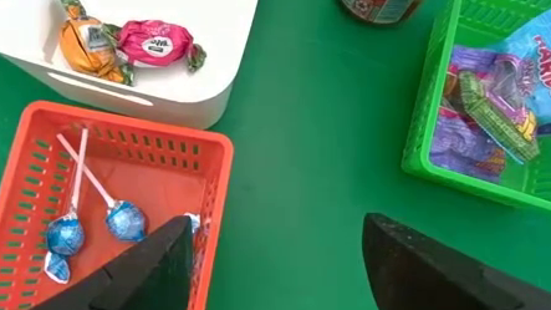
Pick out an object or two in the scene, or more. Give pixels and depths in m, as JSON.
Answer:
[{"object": "orange tray", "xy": [26, 217], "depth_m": 0.212}, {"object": "green tray", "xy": [536, 85], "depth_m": 0.264}]

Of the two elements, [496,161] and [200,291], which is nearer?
[200,291]

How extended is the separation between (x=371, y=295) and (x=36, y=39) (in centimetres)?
26.2

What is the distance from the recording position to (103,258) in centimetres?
23.9

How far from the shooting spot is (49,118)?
0.209 metres

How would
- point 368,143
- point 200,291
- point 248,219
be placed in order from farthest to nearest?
point 368,143 > point 248,219 > point 200,291

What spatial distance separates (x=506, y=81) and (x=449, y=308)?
0.223 meters

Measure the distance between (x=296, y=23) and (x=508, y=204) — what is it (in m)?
0.193

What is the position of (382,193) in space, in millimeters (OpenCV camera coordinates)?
(71, 26, 282)

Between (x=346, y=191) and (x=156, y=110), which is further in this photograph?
(x=346, y=191)

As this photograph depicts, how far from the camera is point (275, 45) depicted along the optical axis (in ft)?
0.971

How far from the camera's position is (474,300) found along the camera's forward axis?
0.066 meters

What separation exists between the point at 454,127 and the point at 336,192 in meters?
0.083

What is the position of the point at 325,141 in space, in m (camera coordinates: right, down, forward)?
(0.033, -0.009, 0.284)

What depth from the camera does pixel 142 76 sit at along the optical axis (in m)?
0.264

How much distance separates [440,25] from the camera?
282 millimetres

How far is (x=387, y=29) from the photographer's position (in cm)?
31.2

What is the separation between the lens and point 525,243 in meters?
0.289
